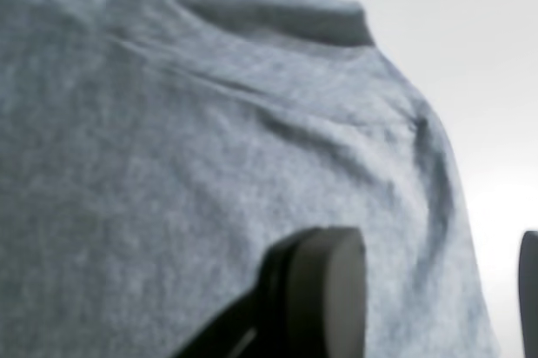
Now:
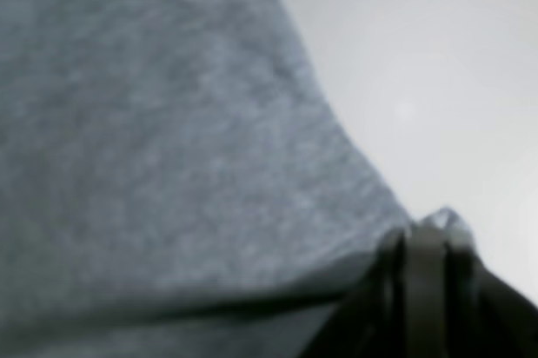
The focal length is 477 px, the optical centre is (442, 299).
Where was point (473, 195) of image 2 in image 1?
[408, 35]
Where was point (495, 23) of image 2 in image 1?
out of view
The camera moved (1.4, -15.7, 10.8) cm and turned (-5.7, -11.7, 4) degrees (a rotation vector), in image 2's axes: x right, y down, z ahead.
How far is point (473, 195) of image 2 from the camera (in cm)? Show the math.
Match in image 1: (408, 35)
Lens distortion: small
With the camera's turn undone = (408, 35) rotated by (5.7, 11.7, -4) degrees = (485, -32)
Parallax in y = -32 - 195 = -227 px
Pixels from centre = -32 - 299 = -331 px
Depth = (focal length × move down - pixels from centre × move ahead) / parallax = (477 × (-15.7) - (-331) × 10.8) / (-227) = (-7488.9 - (-3574.8)) / (-227) = -3914.1 / (-227) = 17.2 cm
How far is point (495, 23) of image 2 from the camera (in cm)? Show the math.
Match in image 1: out of view, so can't triangulate
Estimated depth ≈ 17.9 cm
